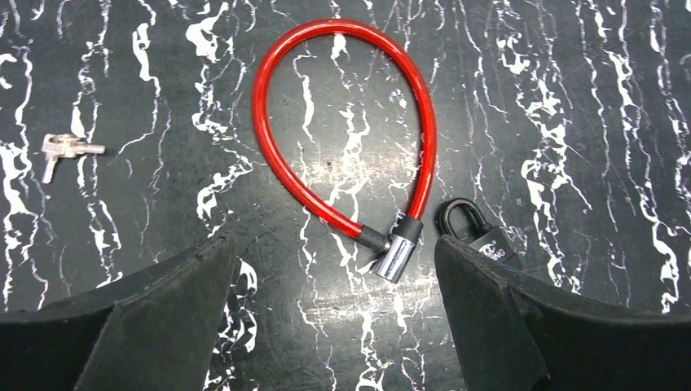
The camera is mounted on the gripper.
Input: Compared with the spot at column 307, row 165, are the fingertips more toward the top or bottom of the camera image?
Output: bottom
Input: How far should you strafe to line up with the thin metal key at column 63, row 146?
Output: 0.226 m to the left
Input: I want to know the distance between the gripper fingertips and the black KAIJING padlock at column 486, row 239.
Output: 0.222 m
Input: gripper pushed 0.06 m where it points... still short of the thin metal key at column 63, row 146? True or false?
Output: true
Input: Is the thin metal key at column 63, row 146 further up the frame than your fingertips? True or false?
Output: true
